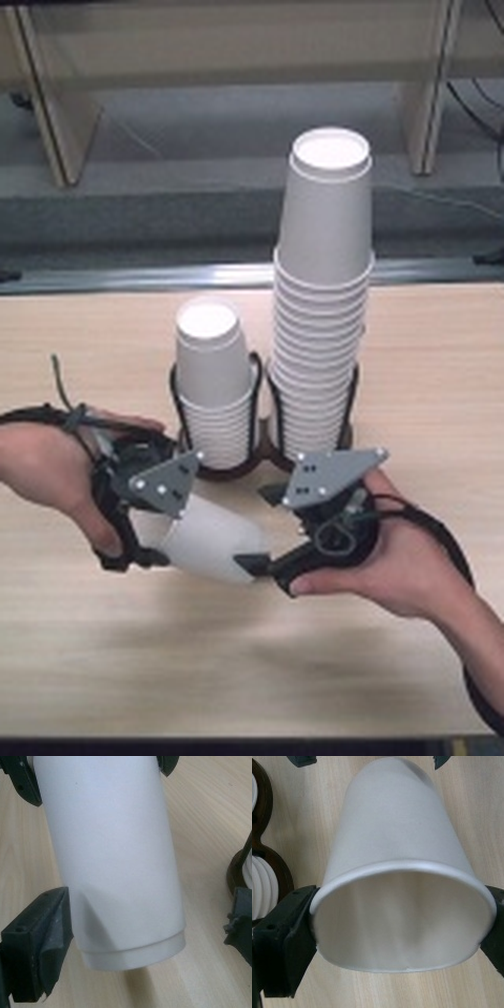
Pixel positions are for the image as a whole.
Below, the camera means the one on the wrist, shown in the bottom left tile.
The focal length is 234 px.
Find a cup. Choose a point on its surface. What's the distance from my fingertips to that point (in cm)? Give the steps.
Where the fingertips would meet: at (147, 898), depth ≈ 11.2 cm
Cup: at (117, 851), depth ≈ 9.8 cm
Forward = object depth - fingertip depth = 9.8 - 11.2 = -1.4 cm
Right of the fingertips ≈ -1.4 cm
Down from the fingertips ≈ -2.0 cm
Distance = sqrt(forward^2 + right^2 + down^2) = sqrt((-1.4)^2 + (-1.4)^2 + (-2.0)^2) = 2.8 cm
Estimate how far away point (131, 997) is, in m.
0.167
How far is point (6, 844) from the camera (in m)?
0.271
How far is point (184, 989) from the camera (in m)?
0.170
